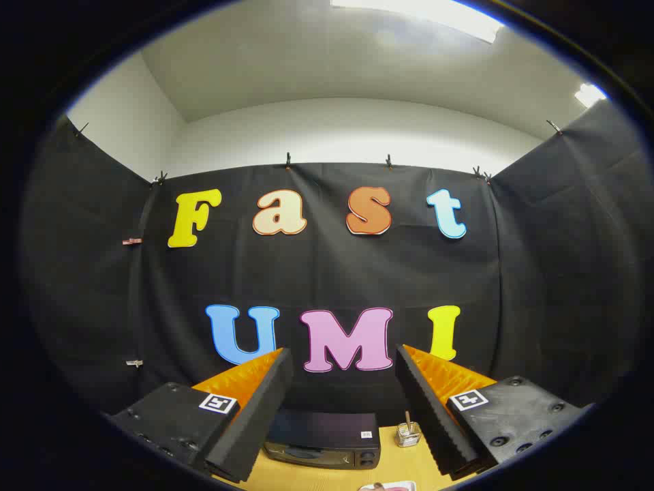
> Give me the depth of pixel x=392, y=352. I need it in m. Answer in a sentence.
I'd estimate 0.684 m.
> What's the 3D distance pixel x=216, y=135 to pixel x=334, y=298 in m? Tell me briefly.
Straight line: 1.295 m.
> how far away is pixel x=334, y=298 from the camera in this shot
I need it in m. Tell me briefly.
Depth: 0.753 m.
